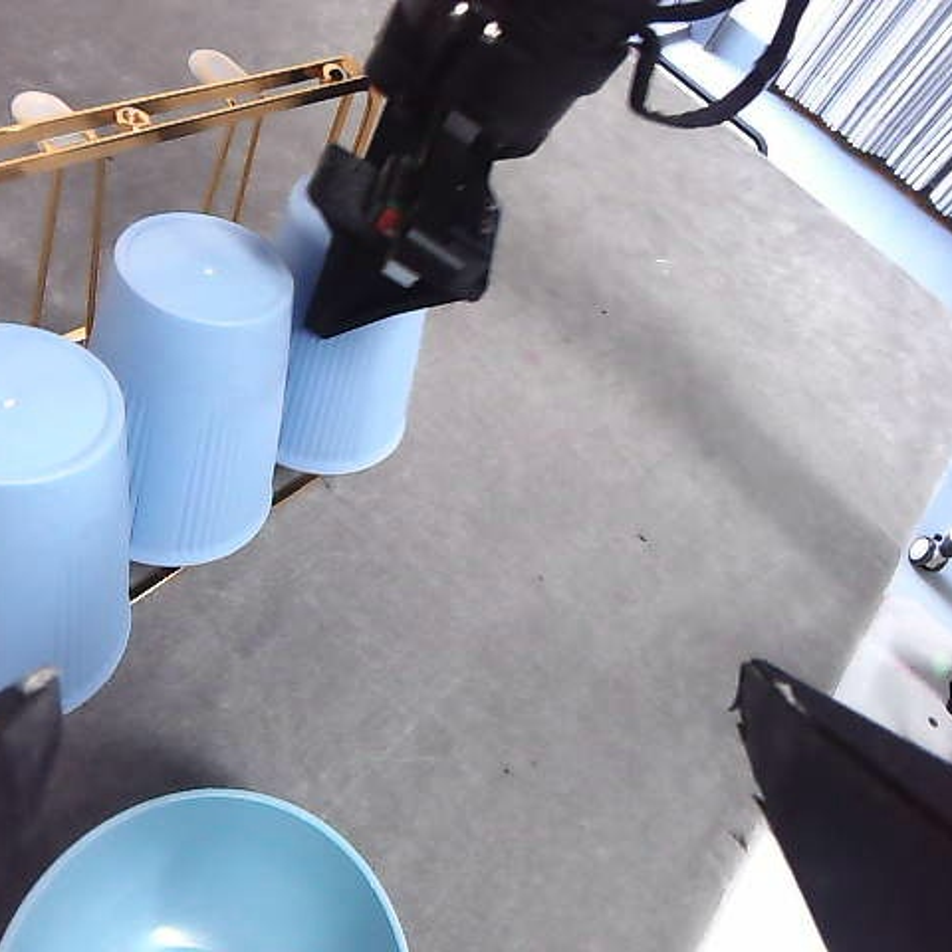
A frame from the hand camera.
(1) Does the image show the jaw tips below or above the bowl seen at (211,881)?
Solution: above
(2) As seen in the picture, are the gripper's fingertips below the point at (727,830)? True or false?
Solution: false
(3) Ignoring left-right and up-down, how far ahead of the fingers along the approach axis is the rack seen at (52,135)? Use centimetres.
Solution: 17.4
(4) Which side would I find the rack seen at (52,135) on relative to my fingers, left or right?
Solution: left
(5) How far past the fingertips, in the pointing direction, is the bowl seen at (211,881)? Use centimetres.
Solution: 12.8
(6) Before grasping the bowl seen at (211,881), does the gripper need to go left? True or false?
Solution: true
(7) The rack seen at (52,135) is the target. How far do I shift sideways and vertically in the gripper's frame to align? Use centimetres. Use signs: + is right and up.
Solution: (-10.2, 7.2)
